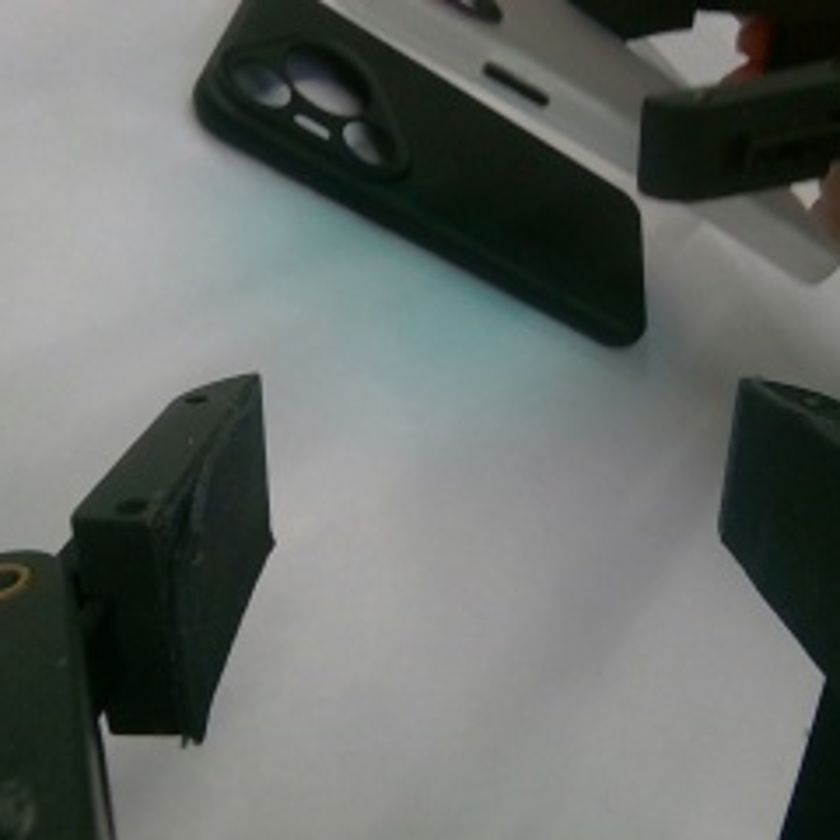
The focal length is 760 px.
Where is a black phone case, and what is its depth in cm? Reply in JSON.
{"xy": [400, 148], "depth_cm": 23.6}
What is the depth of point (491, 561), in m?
0.200
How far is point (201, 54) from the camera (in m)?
0.230
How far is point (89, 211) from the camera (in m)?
0.186
